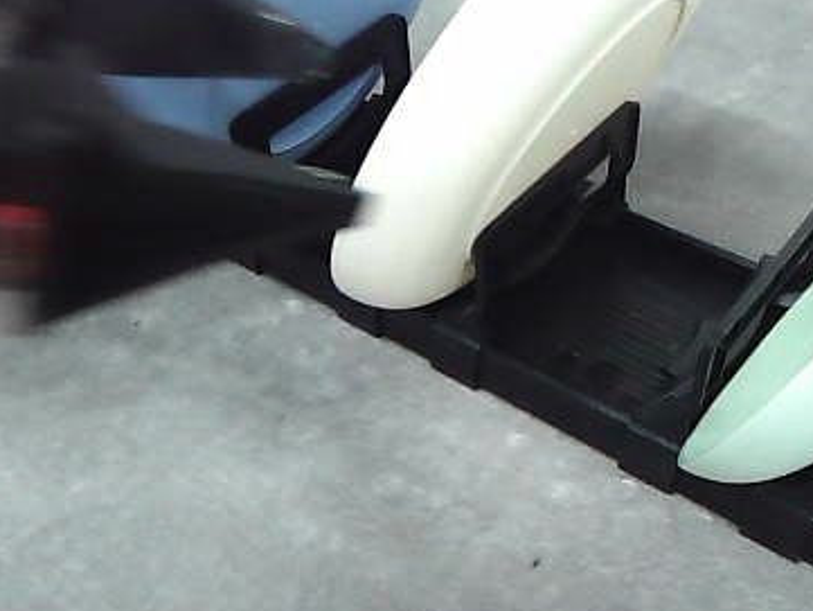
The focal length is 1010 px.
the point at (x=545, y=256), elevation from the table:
2.8 centimetres
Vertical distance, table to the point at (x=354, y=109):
3.3 centimetres
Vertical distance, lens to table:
31.2 centimetres
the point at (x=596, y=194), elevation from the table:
3.3 centimetres
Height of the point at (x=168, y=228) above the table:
16.2 centimetres
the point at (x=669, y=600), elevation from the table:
0.0 centimetres
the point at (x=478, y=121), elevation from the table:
13.8 centimetres
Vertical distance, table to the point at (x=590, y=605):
0.0 centimetres
